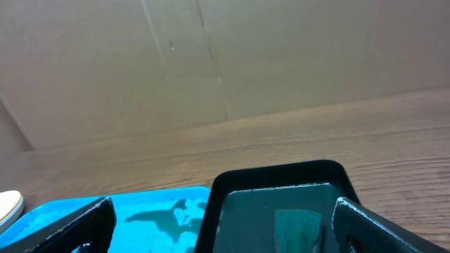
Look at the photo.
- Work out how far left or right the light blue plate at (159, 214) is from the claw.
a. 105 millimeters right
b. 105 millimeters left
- b
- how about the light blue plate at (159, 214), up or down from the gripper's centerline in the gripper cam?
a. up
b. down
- b
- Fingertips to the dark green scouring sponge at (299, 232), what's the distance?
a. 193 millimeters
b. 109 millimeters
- a
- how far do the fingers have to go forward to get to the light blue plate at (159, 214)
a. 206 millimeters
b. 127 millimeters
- a
